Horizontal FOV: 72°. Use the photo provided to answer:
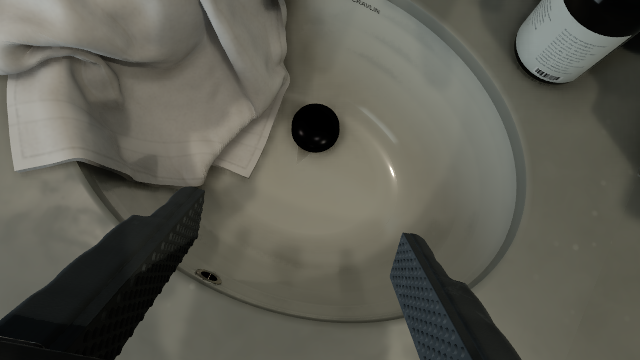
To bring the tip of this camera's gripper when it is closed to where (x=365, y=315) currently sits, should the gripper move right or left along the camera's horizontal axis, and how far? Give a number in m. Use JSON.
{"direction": "right", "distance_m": 0.051}

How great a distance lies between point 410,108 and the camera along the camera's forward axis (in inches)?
20.91

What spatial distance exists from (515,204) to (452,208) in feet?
0.348

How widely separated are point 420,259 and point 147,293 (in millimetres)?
103

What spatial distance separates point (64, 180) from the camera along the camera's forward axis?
0.377 metres

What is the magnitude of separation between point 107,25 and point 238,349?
0.308 meters

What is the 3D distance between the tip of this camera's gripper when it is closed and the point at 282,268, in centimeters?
31.3

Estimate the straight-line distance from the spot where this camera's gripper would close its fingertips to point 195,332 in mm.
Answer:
195

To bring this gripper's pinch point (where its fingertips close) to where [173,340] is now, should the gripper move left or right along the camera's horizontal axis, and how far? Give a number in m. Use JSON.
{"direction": "left", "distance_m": 0.107}

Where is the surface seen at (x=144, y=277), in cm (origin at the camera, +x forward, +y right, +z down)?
(12.9, -5.2, 2.9)

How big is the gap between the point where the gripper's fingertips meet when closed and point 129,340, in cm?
22.5

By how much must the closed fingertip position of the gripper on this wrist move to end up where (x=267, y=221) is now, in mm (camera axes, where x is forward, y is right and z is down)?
(345, -57, 27)

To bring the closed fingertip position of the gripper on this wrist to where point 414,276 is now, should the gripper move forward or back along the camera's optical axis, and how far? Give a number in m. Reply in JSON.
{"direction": "back", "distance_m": 0.030}

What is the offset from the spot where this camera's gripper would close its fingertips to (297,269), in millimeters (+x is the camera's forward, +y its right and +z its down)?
(305, -17, 79)

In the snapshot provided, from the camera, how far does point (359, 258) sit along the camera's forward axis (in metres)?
0.528

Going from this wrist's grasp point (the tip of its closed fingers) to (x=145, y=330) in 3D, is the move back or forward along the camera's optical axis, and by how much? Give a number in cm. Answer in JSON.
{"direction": "forward", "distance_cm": 14.4}

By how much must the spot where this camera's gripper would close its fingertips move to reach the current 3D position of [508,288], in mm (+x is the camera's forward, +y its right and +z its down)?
(155, 165, 64)

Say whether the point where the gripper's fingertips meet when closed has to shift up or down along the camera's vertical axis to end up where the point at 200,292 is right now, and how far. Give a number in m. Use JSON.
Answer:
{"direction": "down", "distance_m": 0.066}

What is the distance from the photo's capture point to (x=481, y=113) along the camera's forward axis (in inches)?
17.53

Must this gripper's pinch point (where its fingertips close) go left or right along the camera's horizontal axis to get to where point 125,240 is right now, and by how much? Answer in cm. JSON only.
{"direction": "left", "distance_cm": 5.0}
